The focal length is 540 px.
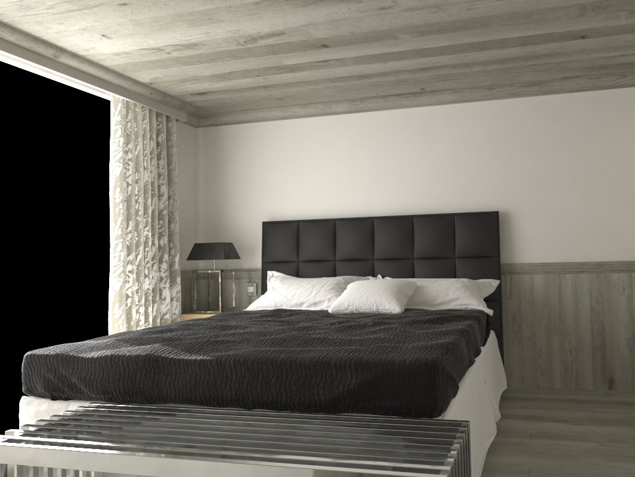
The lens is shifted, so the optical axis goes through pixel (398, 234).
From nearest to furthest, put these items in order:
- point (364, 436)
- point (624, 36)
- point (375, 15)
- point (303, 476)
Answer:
point (303, 476), point (364, 436), point (375, 15), point (624, 36)

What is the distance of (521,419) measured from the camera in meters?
4.02

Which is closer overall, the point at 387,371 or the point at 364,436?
the point at 364,436

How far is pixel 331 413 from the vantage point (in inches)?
95.1

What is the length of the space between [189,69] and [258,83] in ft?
1.98

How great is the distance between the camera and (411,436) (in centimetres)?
201

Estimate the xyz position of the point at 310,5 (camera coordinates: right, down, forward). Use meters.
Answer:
(-0.54, -1.41, 3.35)

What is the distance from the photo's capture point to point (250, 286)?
18.6 feet

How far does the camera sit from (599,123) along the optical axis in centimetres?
491

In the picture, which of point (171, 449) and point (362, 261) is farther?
point (362, 261)

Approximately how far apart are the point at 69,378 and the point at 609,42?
13.5 feet

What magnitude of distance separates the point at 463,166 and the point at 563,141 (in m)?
0.94

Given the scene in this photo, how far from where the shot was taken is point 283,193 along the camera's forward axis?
5662 millimetres

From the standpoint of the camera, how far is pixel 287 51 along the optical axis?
4.07m

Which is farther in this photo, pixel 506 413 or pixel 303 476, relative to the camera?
pixel 506 413

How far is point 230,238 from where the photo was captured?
5792 mm

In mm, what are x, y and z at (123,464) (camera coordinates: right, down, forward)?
(-966, 805, 1896)

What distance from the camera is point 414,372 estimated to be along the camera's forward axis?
7.56ft

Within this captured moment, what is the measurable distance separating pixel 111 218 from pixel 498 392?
3.56 meters

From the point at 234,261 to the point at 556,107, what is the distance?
11.9 feet

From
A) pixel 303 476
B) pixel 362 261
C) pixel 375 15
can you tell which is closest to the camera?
pixel 303 476

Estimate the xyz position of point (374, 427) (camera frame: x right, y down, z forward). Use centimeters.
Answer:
(-10, 76, 213)

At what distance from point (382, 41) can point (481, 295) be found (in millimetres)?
2280
